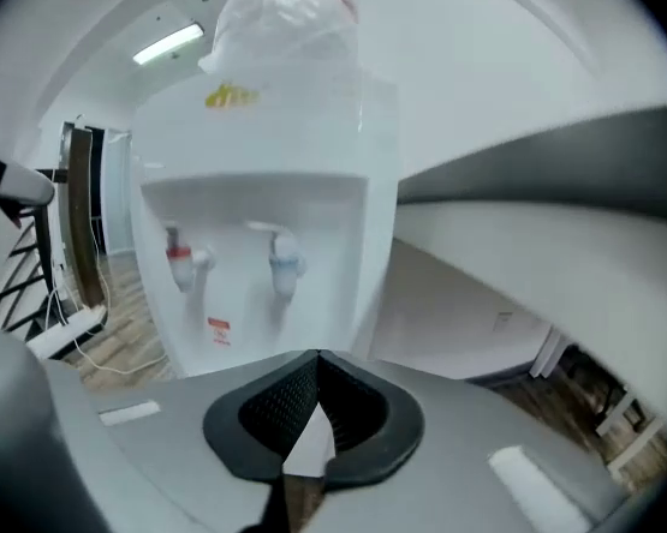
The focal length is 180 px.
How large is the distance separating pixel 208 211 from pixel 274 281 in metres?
0.112

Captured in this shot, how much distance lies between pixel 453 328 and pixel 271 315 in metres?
0.273

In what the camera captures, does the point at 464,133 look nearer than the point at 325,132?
No

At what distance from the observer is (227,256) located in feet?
0.600

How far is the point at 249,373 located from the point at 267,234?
0.136 meters

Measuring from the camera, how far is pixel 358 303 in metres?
0.170

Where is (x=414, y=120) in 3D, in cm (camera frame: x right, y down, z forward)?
(9.5, -16.4, 16.3)

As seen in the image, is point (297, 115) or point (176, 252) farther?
point (176, 252)

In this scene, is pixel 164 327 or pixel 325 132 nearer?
pixel 325 132

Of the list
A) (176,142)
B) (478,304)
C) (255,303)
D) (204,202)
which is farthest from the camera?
(478,304)

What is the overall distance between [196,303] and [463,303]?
1.227 feet

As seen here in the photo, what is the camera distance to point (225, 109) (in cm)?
10.5

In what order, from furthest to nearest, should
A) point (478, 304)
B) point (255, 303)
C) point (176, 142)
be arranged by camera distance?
point (478, 304), point (255, 303), point (176, 142)

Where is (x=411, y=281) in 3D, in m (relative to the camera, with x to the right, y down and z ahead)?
(0.100, 0.020, 0.224)

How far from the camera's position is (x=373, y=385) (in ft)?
0.222

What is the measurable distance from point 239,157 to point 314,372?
0.164 m

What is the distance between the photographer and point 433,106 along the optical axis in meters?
0.157

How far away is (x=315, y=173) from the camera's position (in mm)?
129

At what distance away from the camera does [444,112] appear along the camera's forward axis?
158mm

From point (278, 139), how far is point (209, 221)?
0.116 m

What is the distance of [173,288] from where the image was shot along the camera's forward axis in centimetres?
18.8

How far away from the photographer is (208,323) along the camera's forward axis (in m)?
0.211

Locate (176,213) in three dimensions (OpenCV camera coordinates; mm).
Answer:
(-178, -59, 158)
